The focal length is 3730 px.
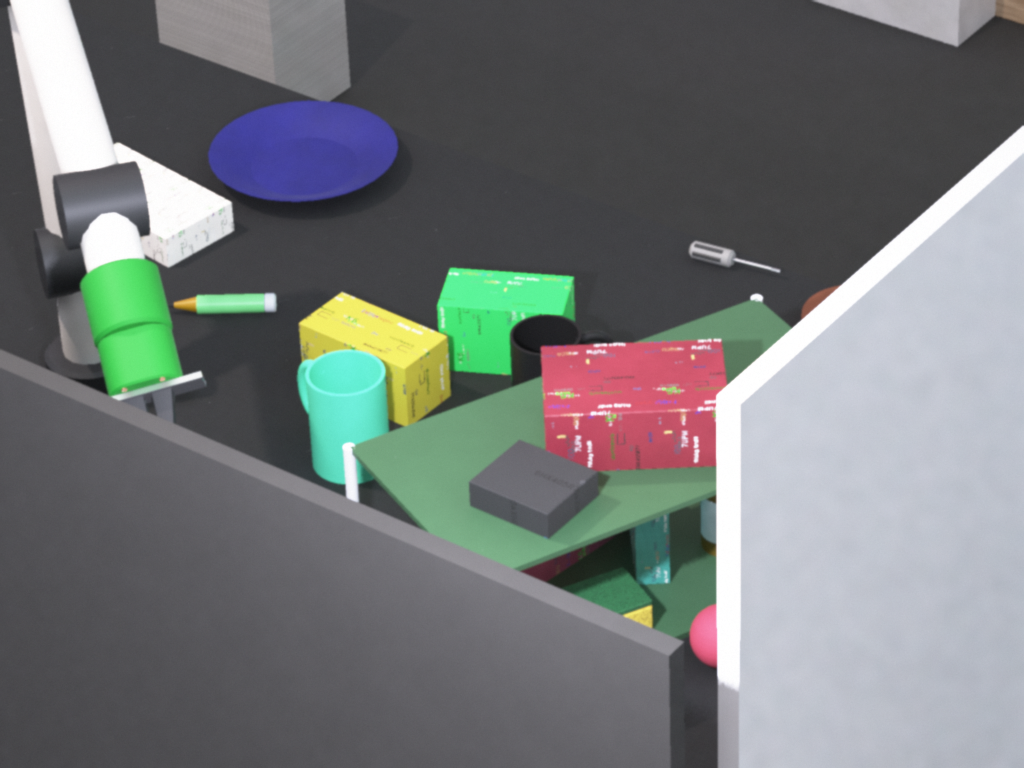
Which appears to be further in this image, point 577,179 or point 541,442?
point 577,179

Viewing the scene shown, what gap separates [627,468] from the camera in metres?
3.264

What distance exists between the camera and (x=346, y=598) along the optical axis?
9.877 feet

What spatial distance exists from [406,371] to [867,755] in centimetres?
63.8

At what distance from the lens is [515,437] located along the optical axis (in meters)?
3.310

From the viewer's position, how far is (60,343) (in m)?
3.659

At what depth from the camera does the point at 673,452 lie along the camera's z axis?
10.678 feet

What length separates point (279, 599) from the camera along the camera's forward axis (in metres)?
3.066

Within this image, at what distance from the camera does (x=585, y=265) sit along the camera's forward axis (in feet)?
12.473

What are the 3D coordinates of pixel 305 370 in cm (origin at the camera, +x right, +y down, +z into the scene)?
(-19.6, -1.3, 353.4)

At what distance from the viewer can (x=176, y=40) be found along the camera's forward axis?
576.6 cm

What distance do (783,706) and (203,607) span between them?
50.2cm

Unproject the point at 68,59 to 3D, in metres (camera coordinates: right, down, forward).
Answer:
(-0.405, -0.296, 3.403)

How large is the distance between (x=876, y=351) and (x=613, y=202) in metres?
2.640

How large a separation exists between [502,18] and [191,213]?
223.1 cm

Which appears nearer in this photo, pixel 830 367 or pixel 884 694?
pixel 830 367

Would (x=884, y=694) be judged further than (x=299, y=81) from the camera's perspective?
No
